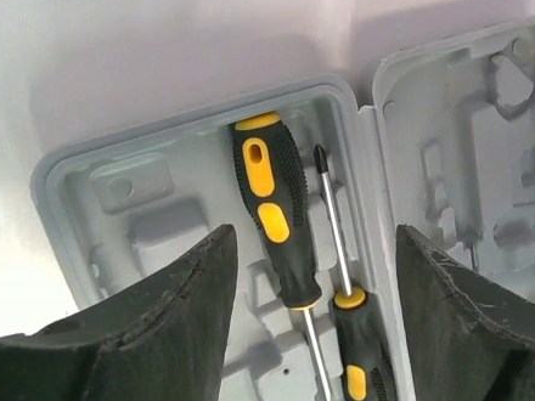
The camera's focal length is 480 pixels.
Swinging the camera left or right: which one points it more away from the grey hinged plastic tool case at (457, 153)?
(A) right
(B) left
(B) left
If a tape measure were stretched from the lid at (473, 108) to the screwdriver at (369, 376), which way would it unroll in the image, left or right?
(A) right
(B) left
(B) left
Suppose each object is pasted where the other one was. Is the lid at (473, 108) now to the right or left of the screwdriver at (369, 376)?
(A) left
(B) right
(A) left
If you read the image row by row starting at the top edge, which of the screwdriver at (369, 376) or the lid at (473, 108) comes up first?
(A) the lid
(B) the screwdriver
(A) the lid
If the grey hinged plastic tool case at (457, 153) were nudged toward the picture's centre line, which way would it travel, left or right?
(A) right
(B) left
(B) left
